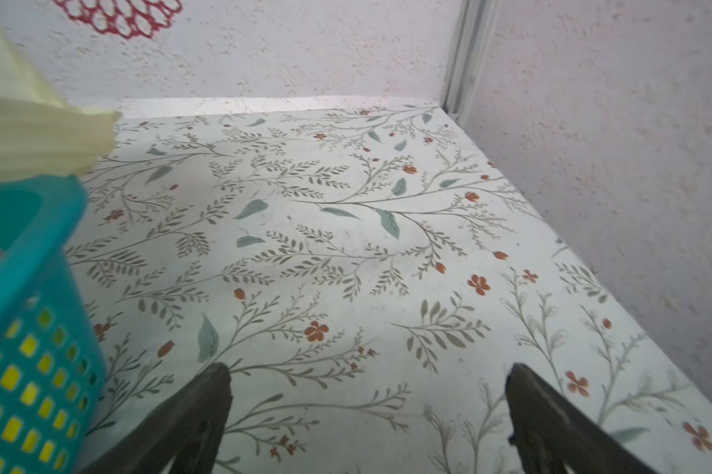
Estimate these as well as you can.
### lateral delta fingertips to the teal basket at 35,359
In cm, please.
12.3 cm to the left, roughly.

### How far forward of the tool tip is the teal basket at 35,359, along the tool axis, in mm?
About 12 mm.

